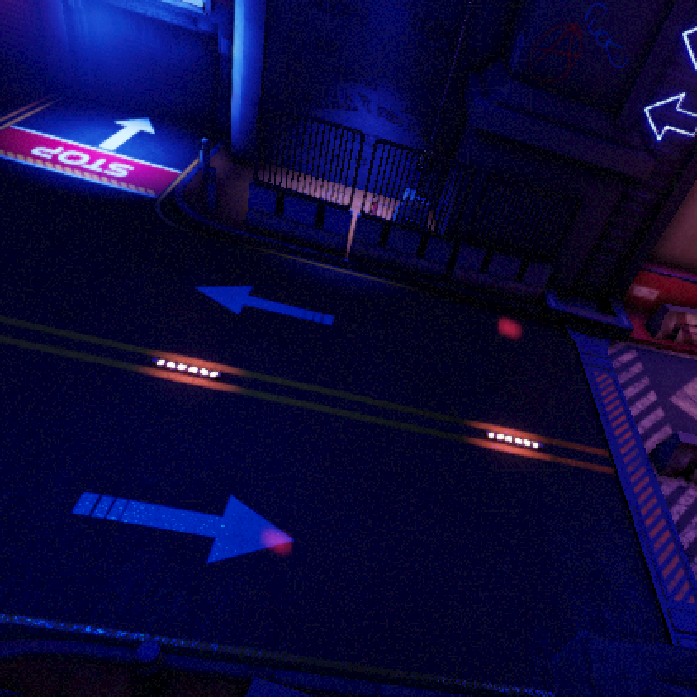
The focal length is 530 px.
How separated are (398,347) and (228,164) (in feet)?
28.0

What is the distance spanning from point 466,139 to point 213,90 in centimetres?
911

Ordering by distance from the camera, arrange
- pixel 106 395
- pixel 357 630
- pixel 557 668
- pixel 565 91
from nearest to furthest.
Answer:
pixel 557 668 < pixel 357 630 < pixel 106 395 < pixel 565 91

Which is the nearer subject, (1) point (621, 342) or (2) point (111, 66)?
(1) point (621, 342)

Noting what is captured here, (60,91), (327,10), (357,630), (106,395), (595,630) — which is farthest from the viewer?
(60,91)

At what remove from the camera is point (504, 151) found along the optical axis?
42.2 feet

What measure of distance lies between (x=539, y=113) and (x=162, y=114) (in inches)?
487

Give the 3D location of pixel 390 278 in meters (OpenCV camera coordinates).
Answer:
(1.16, -1.70, 13.81)

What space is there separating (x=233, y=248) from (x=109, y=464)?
6834 mm

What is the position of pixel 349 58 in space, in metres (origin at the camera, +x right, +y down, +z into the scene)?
(0.17, -7.61, 15.46)

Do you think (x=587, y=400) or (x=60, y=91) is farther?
(x=60, y=91)

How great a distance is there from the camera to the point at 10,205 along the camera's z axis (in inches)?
511

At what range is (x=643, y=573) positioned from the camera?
794cm

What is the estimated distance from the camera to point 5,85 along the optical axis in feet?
59.3

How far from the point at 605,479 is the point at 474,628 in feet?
14.7

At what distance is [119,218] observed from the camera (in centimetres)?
1348

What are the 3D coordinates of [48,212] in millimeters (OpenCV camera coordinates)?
(-6495, -2859, 13085)

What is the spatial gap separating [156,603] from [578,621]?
590 centimetres

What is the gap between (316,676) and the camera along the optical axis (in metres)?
5.87

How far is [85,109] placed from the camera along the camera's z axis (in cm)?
1798

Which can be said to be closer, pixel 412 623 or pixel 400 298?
pixel 412 623

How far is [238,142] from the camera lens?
1689 centimetres

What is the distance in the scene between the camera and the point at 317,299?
12.5m
